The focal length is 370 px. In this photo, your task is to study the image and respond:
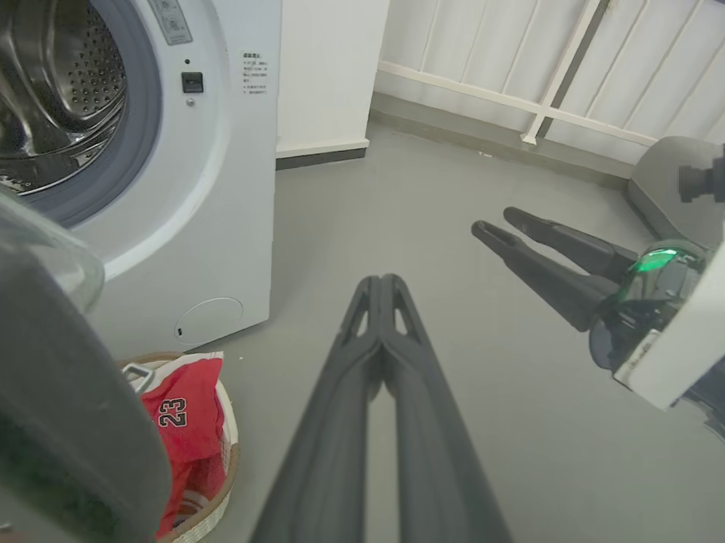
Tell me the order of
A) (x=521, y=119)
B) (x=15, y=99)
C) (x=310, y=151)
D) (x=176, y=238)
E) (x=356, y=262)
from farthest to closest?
1. (x=521, y=119)
2. (x=310, y=151)
3. (x=356, y=262)
4. (x=15, y=99)
5. (x=176, y=238)

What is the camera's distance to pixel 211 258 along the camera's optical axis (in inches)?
22.54

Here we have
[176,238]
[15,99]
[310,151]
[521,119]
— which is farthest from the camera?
[521,119]

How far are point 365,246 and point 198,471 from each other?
0.648 metres

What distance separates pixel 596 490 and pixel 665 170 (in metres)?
1.202

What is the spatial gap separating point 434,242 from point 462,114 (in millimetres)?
1030

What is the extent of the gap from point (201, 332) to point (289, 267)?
0.289m

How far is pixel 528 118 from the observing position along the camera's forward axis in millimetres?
1665

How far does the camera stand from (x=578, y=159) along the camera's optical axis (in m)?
1.602

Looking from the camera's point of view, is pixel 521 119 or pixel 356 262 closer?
pixel 356 262

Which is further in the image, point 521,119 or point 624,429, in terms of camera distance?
point 521,119

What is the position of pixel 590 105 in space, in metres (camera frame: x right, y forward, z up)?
(1.006, 1.506, 0.735)

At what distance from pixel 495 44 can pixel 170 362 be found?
171.7cm

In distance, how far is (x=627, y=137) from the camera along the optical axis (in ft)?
5.029

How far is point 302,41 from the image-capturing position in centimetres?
101.1

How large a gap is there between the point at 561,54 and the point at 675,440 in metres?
1.470

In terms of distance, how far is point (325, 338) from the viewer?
2.551 ft

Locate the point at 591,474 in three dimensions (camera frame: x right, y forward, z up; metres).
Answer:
(0.418, 0.637, -0.375)

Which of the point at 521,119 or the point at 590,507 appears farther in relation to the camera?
the point at 521,119

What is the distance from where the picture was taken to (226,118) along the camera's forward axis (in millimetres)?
452

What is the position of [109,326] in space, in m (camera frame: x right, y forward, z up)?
(-0.354, 0.547, -0.077)

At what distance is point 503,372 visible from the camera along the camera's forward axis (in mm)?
775

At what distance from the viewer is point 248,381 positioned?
68.6 cm
